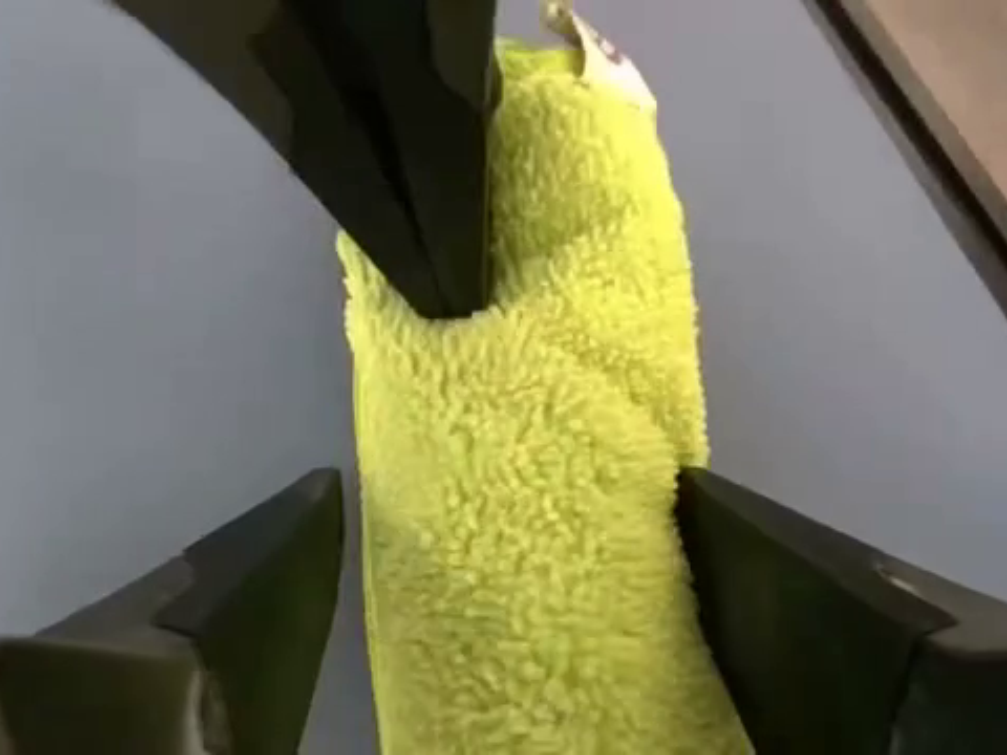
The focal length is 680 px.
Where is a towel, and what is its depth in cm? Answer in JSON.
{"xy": [525, 483], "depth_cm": 10.0}
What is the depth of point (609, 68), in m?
0.119
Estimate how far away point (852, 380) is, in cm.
14.1
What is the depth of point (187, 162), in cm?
14.8
